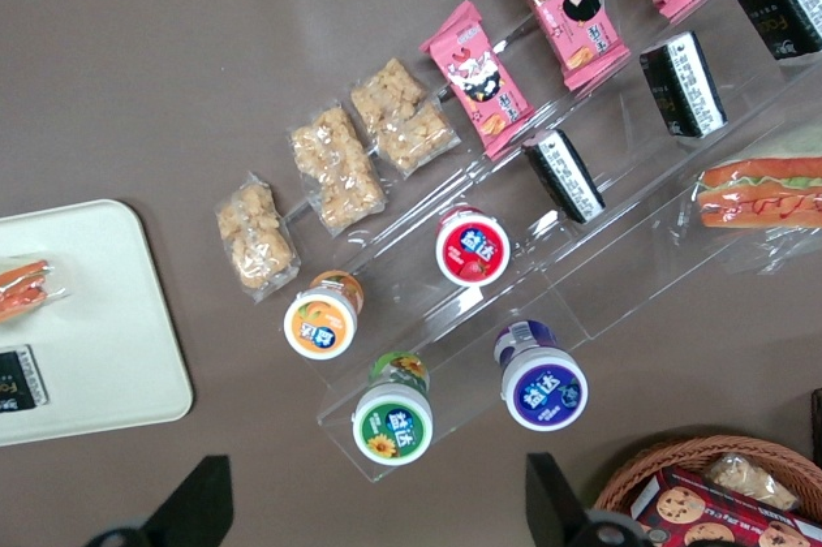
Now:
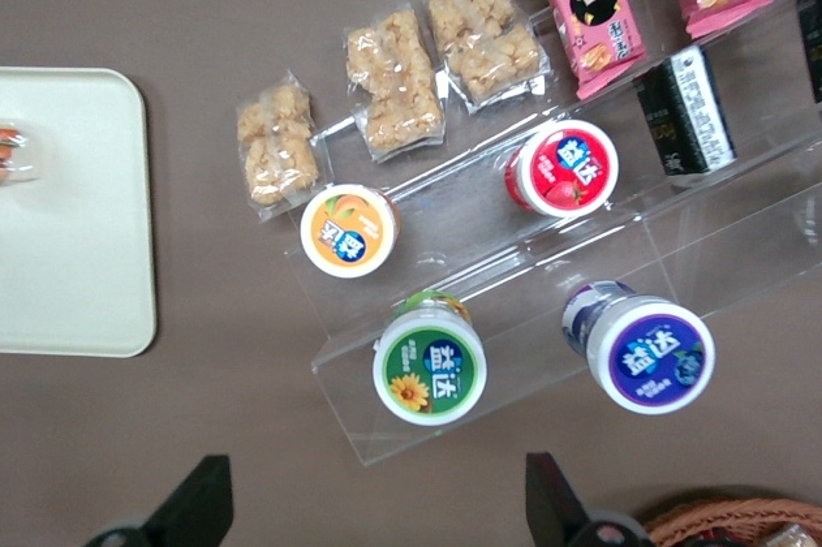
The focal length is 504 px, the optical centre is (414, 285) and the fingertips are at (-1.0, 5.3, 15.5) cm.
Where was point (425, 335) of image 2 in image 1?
[383, 408]
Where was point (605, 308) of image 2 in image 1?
[510, 358]
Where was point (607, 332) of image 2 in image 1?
[509, 381]
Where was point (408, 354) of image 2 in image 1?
[375, 422]
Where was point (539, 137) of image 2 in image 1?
[446, 230]
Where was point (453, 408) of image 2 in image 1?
[414, 451]
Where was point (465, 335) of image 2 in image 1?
[411, 403]
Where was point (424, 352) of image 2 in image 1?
[385, 419]
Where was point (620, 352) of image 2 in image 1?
[521, 394]
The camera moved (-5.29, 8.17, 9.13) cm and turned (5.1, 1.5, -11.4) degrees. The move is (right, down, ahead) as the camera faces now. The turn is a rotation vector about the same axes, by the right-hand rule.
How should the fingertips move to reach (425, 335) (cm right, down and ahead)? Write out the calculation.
Match in image 1: (383, 408)
Lens distortion: small
Without the rotation = (383, 408) rotated by (-5.1, -1.5, 11.4) degrees = (340, 447)
Shift in y = 447 − 335 = 112 px
Pixels from centre = 447 − 285 = 162 px
Depth = (focal length × move down − pixels from centre × move ahead) / shift = (504 × 8.17 − 162 × 9.13) / 112 = (4117.68 − 1479.06) / 112 = 2638.62 / 112 = 23.6 cm
Right of the camera = (x − centre x) × depth / focal length = (425 − 414) × 23.6 / 504 = 0.5 cm
Down from the camera = (y − centre y) × depth / focal length = (335 − 285) × 23.6 / 504 = 2.3 cm
Offset = (right, down, depth) − fingertips = (0.5, 2.3, 23.6) − (-1.0, 5.3, 15.5) = (1.5, -3.0, 8.1) cm
Would the fingertips close on that exact spot? no
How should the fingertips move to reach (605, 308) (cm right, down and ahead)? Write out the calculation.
Match in image 1: (510, 358)
Lens distortion: small
Without the rotation = (510, 358) rotated by (-5.1, -1.5, 11.4) degrees = (477, 420)
Shift in x = 477 − 605 = -128 px
Pixels from centre = 477 − 414 = 63 px
Depth = (focal length × move right − pixels from centre × move ahead) / shift = (504 × (-5.29) − 63 × 9.13) / (-128) = (-2666.16 − 575.19) / (-128) = -3241.35 / (-128) = 25.3 cm
Right of the camera = (x − centre x) × depth / focal length = (605 − 414) × 25.3 / 504 = 9.6 cm
Down from the camera = (y − centre y) × depth / focal length = (308 − 285) × 25.3 / 504 = 1.2 cm
Offset = (right, down, depth) − fingertips = (9.6, 1.2, 25.3) − (-1.0, 5.3, 15.5) = (10.6, -4.1, 9.8) cm
Would the fingertips close on that exact spot? no
